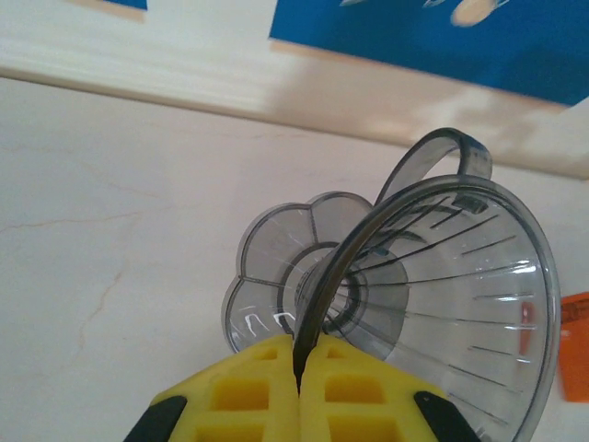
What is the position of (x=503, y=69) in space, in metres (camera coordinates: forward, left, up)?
(0.425, -0.248, 0.179)

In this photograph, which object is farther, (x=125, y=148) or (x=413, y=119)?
(x=413, y=119)

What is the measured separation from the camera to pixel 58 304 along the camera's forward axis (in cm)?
36.4

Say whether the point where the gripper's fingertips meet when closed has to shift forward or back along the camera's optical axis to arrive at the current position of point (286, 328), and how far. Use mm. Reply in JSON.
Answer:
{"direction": "forward", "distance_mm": 65}

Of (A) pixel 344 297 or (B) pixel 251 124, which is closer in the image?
(A) pixel 344 297

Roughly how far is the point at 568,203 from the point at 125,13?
2.313ft

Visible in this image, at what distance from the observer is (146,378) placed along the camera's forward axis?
0.361 m

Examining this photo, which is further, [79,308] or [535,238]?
[79,308]

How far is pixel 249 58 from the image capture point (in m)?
0.420

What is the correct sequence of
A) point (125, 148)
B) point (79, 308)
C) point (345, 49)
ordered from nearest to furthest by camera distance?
point (79, 308), point (345, 49), point (125, 148)

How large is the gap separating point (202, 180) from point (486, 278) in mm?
374

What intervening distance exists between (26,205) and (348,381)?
44.1 centimetres

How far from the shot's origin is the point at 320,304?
8.4 cm

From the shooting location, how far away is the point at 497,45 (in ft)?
1.292

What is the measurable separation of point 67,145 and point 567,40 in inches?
22.55

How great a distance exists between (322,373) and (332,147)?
1.546ft

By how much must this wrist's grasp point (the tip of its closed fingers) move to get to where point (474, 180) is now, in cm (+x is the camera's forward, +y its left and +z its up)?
(0.4, -4.7, 4.6)

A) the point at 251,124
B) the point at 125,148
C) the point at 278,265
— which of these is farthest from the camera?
the point at 251,124

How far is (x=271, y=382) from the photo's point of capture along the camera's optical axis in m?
0.070

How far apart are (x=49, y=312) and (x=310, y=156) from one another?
1.167 feet

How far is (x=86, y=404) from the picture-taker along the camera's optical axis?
341 mm

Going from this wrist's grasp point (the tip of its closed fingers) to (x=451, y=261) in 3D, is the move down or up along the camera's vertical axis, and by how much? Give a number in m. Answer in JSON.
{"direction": "up", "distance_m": 0.019}

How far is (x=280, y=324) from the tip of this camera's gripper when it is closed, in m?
0.067

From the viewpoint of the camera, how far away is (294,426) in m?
0.056

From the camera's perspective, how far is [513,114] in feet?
1.640

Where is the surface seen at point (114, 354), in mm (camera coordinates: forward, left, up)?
(361, 182, -135)

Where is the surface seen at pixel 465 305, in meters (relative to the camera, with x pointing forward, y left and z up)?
(0.148, -0.070, -0.035)
